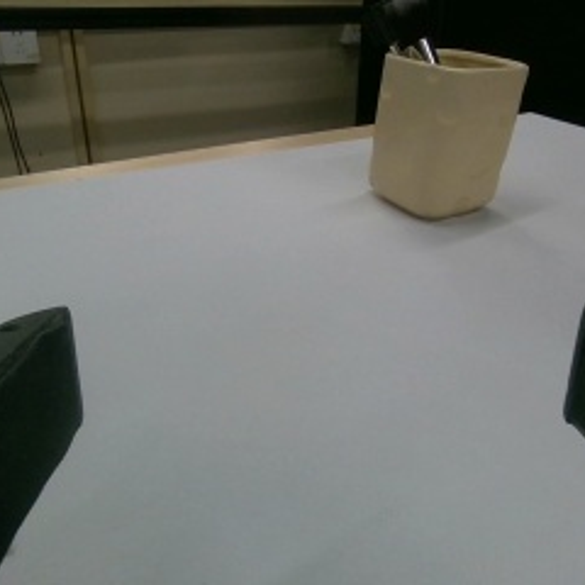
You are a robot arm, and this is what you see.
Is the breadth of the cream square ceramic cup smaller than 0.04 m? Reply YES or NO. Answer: NO
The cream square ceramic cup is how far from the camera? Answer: 0.350 m
